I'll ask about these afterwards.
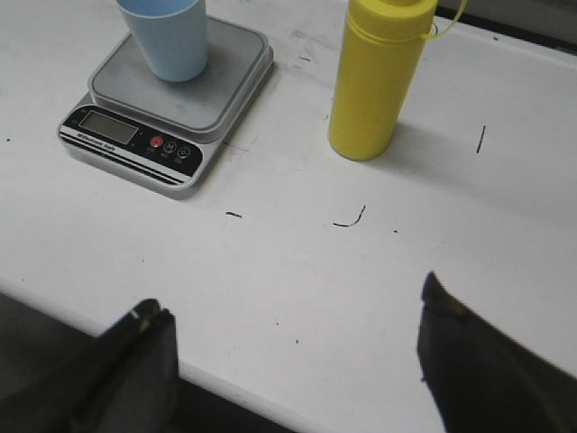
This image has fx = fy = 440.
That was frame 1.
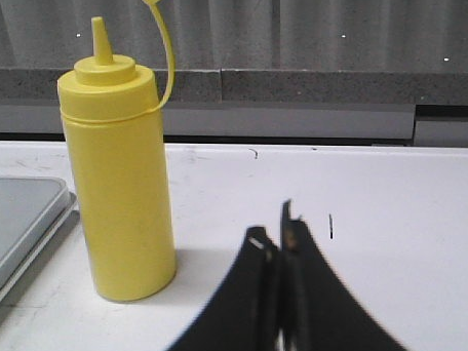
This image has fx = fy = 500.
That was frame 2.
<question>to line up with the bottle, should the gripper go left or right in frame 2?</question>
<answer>left</answer>
